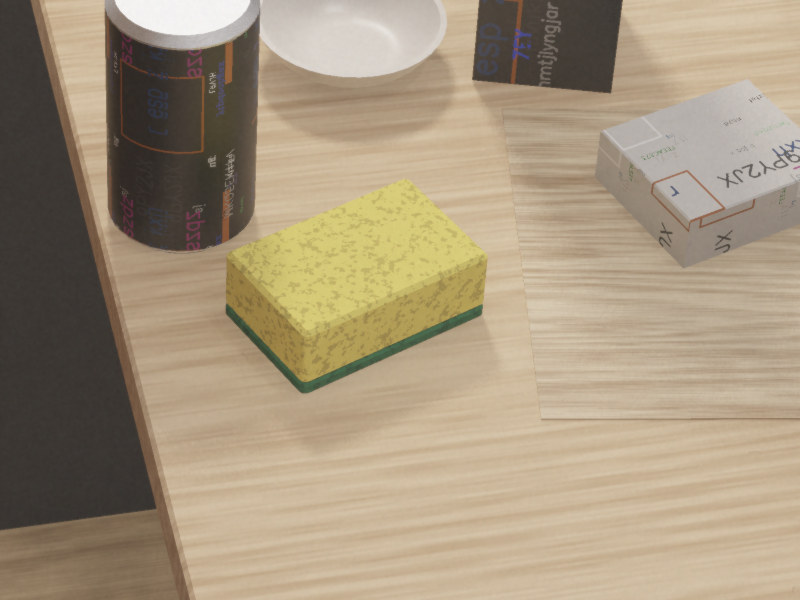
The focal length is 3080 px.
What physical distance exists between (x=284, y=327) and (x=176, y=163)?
0.298 ft

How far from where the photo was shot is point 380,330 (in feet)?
4.287

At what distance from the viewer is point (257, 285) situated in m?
1.301

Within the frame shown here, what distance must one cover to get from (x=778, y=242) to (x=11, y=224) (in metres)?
0.738

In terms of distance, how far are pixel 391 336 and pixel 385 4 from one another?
237mm

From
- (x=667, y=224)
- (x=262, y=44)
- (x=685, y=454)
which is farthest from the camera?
(x=262, y=44)

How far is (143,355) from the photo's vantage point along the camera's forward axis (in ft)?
4.318

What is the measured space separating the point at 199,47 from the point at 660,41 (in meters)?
0.300

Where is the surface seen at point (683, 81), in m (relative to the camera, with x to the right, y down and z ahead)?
(0.136, -0.105, 1.475)

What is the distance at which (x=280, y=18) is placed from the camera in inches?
58.08

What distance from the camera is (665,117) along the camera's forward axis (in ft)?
4.615

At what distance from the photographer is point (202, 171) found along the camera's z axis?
1.330 metres

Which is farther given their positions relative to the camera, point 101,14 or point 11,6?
point 11,6

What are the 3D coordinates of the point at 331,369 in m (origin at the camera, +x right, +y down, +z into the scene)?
(-0.029, 0.029, 1.303)

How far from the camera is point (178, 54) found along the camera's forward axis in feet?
4.214

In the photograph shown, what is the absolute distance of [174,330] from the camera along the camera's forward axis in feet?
4.358

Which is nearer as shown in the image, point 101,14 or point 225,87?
point 225,87
